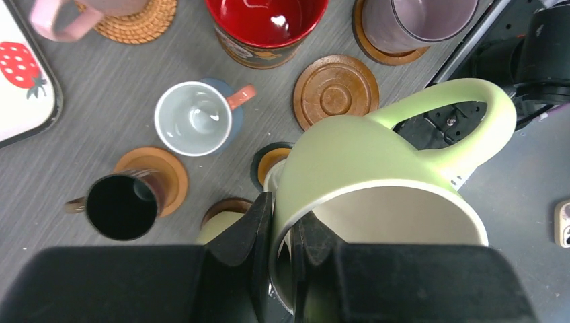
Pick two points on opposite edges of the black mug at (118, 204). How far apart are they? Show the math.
Real size ≈ 6.6 cm
Edges: (104, 176), (135, 238)
Apparent size = √((135 − 104)² + (238 − 176)²) = 69 px
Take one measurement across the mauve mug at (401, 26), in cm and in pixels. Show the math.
Real size ≈ 10.3 cm
Edges: (363, 26), (464, 26)
Apparent size = 464 − 363 = 101 px
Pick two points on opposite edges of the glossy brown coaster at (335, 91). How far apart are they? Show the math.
Real size ≈ 10.5 cm
Edges: (293, 99), (374, 78)
Apparent size = √((374 − 293)² + (99 − 78)²) = 84 px
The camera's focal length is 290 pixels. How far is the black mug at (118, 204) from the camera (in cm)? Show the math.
Distance = focal length × real size ÷ apparent size = 290 × 6.6 ÷ 69 = 27.7 cm
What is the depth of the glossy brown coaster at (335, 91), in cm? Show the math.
Distance = focal length × real size ÷ apparent size = 290 × 10.5 ÷ 84 = 36.2 cm
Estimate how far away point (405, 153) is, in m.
0.113
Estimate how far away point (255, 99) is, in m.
0.358
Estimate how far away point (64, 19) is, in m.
0.262
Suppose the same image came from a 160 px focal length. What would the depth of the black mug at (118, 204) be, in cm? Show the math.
Distance = focal length × real size ÷ apparent size = 160 × 6.6 ÷ 69 = 15.3 cm
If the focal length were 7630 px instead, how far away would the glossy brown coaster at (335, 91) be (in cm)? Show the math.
Distance = focal length × real size ÷ apparent size = 7630 × 10.5 ÷ 84 = 953.8 cm
